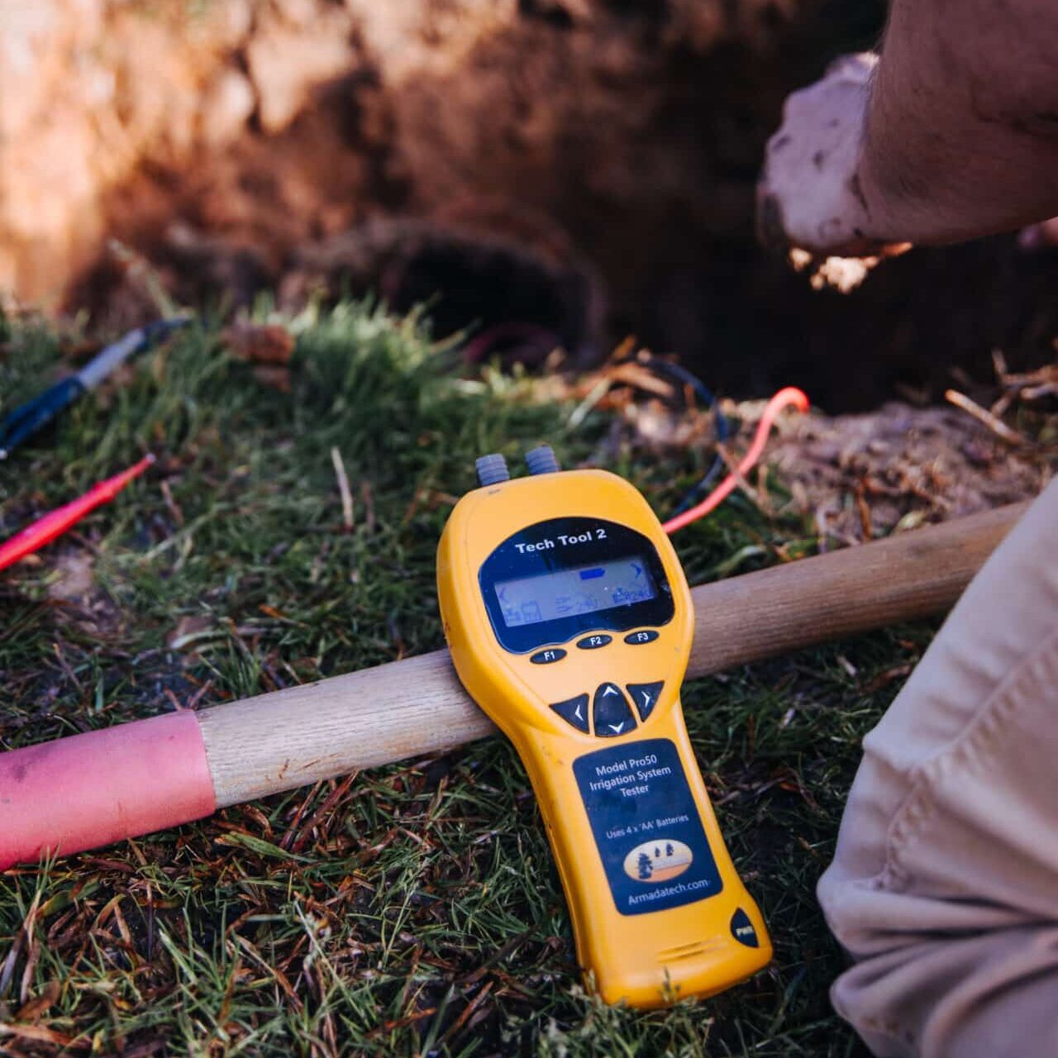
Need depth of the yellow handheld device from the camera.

~552 millimeters

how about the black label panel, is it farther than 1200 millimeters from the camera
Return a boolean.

false

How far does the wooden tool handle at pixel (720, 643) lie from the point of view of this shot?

~600 millimeters

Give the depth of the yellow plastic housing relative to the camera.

~548 millimeters

